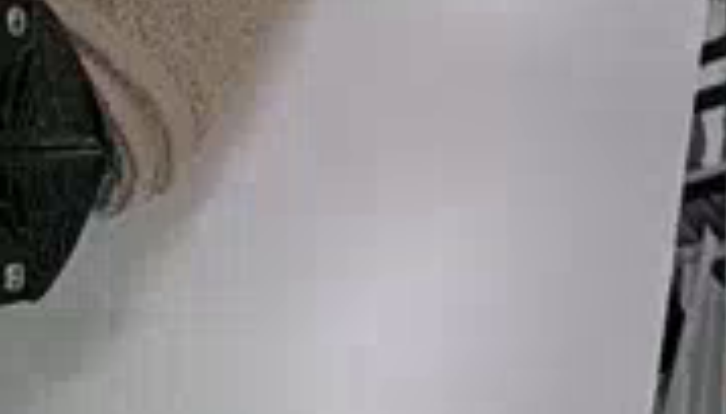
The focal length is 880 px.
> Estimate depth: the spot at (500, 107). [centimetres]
39.4 cm from the camera.
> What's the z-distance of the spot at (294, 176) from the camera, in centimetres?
About 29.7 cm from the camera.
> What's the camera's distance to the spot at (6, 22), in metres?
Somewhere near 0.166 m.
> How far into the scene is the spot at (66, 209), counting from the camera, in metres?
Close to 0.186 m.
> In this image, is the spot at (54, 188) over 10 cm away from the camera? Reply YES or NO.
YES
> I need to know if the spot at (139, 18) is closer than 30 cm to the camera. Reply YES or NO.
YES
